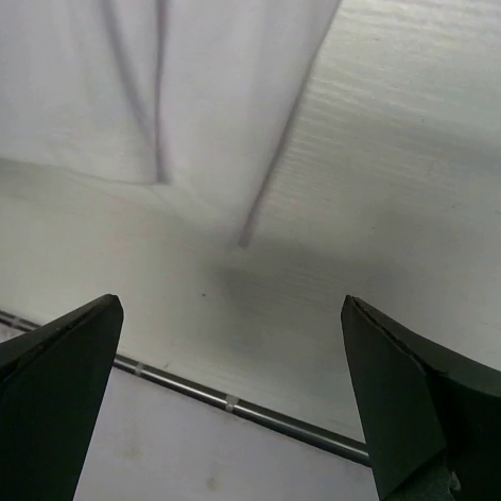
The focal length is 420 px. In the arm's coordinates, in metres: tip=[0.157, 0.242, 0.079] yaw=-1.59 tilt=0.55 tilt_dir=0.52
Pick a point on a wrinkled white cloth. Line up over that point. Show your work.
Wrinkled white cloth: at (174, 92)
Where the gripper would land: (275, 243)
Error right in the image: about -0.048 m
Error up in the image: about 0.068 m
Image right, in the arm's axes = (cos(yaw), sin(yaw)) = (cos(-1.59), sin(-1.59)) = (-0.019, -1.000)
Image up, in the arm's axes = (-sin(yaw), cos(yaw)) = (1.000, -0.019)
Move = error right * image right + error up * image up = -0.048 * (-0.019, -1.000) + 0.068 * (1.000, -0.019) = (0.069, 0.047) m
New position = tip + move = (0.157, 0.242) + (0.069, 0.047) = (0.226, 0.289) m
Length of the move = sqrt(0.069^2 + 0.047^2) = 0.083 m
Lined up already (within 0.02 m)? 0.083 >= 0.02, so no
